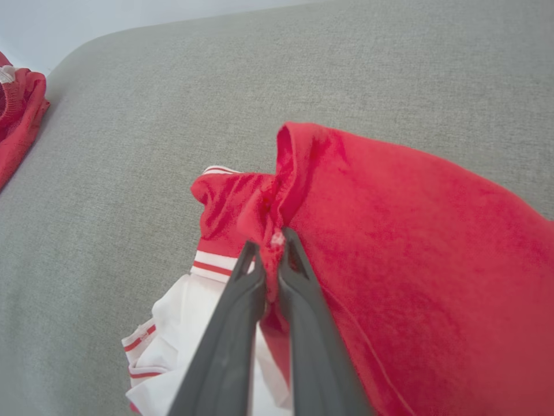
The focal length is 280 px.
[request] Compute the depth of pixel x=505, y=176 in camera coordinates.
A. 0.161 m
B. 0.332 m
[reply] A
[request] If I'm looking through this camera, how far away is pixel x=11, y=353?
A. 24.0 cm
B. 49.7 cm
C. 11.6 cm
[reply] A
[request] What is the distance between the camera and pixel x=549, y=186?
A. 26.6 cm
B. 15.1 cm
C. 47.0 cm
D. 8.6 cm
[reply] B
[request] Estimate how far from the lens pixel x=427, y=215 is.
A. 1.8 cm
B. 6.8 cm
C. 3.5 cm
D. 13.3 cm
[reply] D
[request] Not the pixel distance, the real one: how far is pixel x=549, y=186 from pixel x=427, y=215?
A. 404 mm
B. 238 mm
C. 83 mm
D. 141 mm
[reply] C
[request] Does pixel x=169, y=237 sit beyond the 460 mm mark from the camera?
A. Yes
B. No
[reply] B
